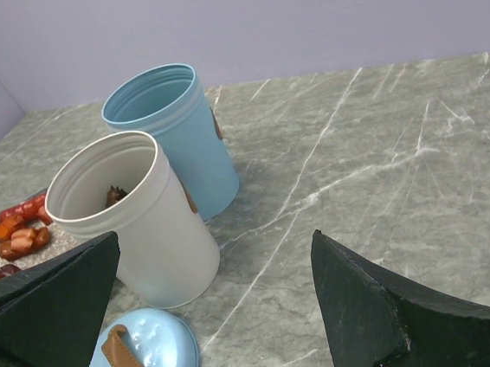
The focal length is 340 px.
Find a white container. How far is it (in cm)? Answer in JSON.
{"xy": [169, 250], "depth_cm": 30.2}
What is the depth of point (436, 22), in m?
0.458
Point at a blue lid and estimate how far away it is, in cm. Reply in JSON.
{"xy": [159, 339], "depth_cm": 30.6}
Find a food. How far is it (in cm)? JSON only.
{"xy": [112, 194], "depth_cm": 33.9}
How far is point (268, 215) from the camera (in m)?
0.396
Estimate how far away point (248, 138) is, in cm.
50.3
